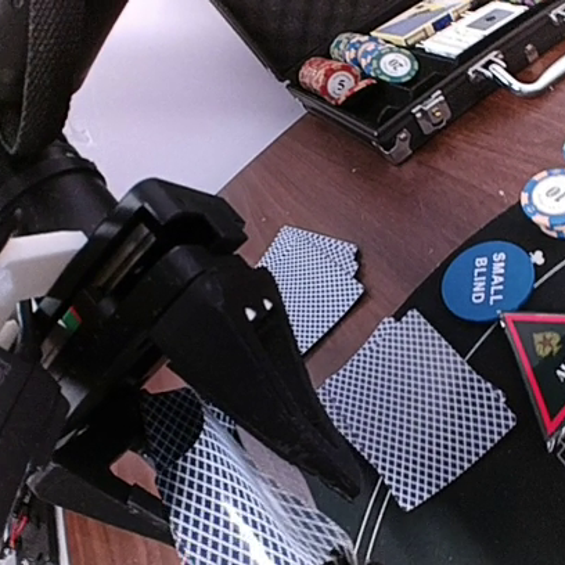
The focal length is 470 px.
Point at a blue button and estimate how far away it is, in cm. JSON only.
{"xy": [488, 280], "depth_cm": 22.6}
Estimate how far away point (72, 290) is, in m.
0.10
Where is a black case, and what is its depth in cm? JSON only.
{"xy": [396, 118], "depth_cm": 29.7}
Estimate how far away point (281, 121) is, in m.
0.48
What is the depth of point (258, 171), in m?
0.43
